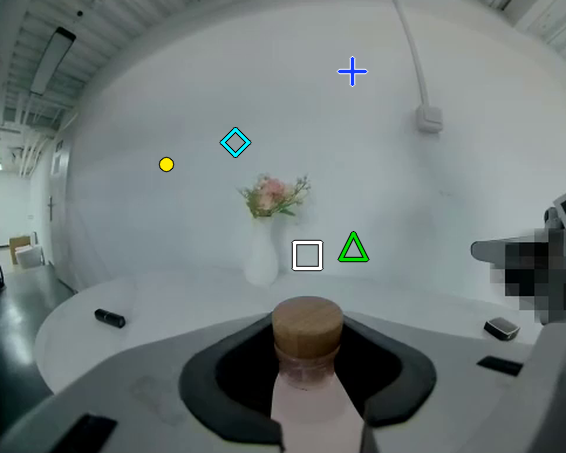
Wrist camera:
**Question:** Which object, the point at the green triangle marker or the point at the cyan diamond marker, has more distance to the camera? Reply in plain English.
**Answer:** The point at the cyan diamond marker lies farther out.

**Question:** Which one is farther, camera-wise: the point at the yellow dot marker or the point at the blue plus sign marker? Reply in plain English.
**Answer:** The point at the yellow dot marker is farther.

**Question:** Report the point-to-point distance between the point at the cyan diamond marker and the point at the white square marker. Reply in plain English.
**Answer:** Looks like 506 millimetres.

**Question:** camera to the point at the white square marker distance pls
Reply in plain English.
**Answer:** Looks like 600 millimetres.

